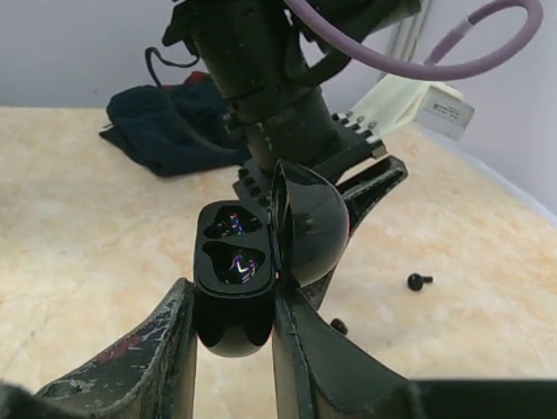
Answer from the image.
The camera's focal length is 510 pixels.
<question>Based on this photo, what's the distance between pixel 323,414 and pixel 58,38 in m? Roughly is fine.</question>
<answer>0.74 meters</answer>
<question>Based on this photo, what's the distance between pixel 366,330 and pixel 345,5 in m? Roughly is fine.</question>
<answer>0.27 meters</answer>
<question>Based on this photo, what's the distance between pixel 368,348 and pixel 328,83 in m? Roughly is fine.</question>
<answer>0.60 meters</answer>
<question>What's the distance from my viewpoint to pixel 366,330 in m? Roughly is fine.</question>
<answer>0.43 meters</answer>
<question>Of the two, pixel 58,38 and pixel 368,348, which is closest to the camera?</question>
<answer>pixel 368,348</answer>
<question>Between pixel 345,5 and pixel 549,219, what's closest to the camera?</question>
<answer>pixel 345,5</answer>
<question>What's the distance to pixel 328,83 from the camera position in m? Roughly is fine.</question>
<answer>0.91 meters</answer>
